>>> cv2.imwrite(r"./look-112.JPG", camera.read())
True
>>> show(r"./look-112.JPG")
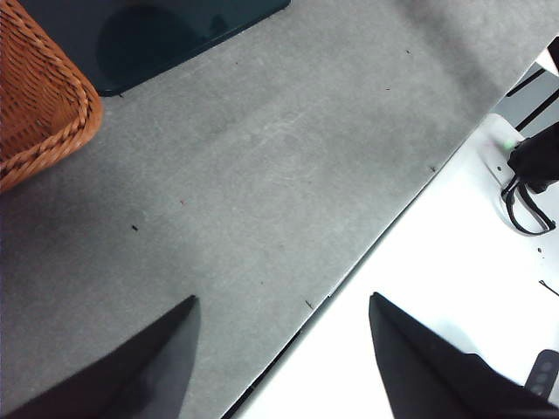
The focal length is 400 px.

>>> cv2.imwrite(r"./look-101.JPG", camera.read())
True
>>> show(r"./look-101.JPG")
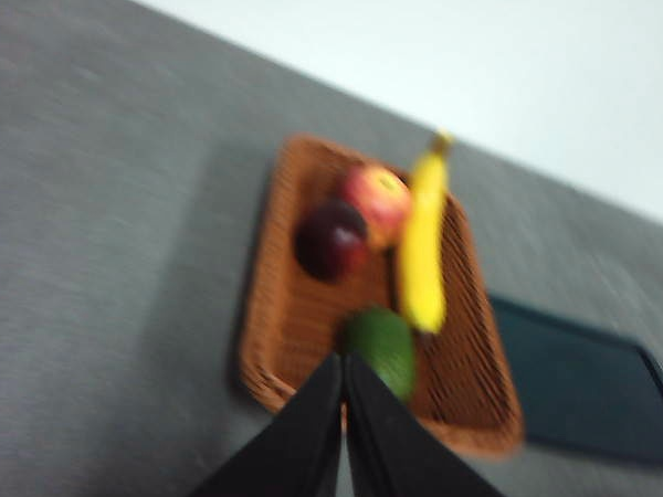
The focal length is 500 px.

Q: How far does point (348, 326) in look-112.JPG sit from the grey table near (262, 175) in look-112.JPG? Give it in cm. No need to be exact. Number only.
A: 16
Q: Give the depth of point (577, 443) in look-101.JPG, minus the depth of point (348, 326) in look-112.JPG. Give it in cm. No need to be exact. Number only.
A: 8
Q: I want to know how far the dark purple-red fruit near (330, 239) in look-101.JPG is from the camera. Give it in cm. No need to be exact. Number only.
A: 40
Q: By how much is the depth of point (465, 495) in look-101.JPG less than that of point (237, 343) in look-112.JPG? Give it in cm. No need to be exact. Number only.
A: 25
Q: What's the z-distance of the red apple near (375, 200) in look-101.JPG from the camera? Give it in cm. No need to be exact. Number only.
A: 43
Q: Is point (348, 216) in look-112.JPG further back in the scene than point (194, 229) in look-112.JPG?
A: yes
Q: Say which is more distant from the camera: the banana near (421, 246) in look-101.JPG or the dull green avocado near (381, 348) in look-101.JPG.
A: banana
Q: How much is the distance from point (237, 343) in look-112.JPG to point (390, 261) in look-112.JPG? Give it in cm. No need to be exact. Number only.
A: 17
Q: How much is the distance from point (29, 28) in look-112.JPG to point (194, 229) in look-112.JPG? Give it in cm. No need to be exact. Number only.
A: 18
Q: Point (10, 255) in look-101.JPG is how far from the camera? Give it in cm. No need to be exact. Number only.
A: 34
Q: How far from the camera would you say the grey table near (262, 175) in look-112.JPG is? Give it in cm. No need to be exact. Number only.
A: 37
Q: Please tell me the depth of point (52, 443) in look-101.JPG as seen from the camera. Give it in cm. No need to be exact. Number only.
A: 27
